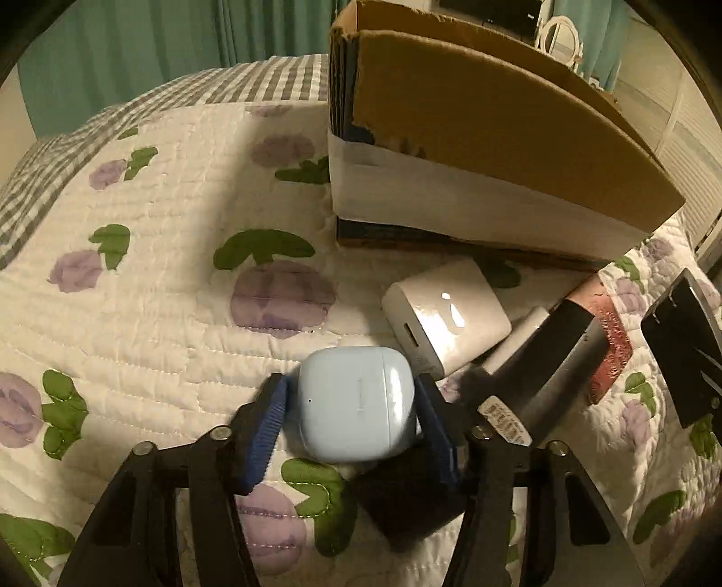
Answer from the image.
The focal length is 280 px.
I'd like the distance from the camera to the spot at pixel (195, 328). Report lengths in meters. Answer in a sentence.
In camera coordinates, the spot at pixel (195, 328) has a depth of 0.113 m.
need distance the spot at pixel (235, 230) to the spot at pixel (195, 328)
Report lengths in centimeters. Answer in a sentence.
Measured point to point, the spot at pixel (235, 230) and the spot at pixel (195, 328) are 6.0 cm apart.
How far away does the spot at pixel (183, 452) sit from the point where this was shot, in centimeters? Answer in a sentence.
Measured from the camera, the spot at pixel (183, 452) is 6.6 cm away.
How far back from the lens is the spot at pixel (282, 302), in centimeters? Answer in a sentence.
Relative to the camera, the spot at pixel (282, 302) sits at a depth of 12.7 cm.
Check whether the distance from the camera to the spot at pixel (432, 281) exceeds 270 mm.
No.
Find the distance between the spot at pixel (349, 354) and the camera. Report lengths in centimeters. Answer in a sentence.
The depth of the spot at pixel (349, 354) is 10.6 cm.
